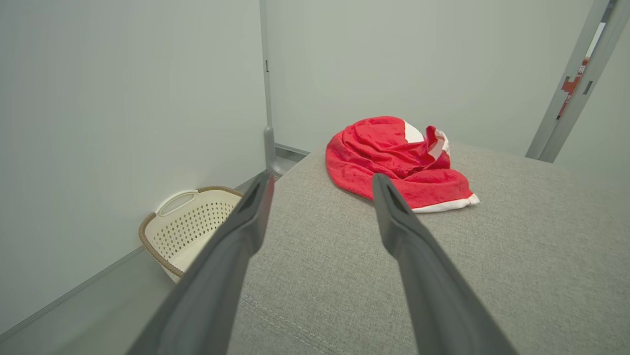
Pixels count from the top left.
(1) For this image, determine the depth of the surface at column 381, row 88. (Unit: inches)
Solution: 32.5 inches.
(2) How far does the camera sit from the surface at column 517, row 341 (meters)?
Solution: 0.197 meters.
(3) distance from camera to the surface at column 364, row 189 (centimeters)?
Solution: 33.1 centimeters.
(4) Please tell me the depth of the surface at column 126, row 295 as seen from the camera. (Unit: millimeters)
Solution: 550 millimeters.
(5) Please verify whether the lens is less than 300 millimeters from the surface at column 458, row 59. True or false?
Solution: False.
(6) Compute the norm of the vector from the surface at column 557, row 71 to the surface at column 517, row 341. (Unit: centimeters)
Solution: 74.7 centimeters.
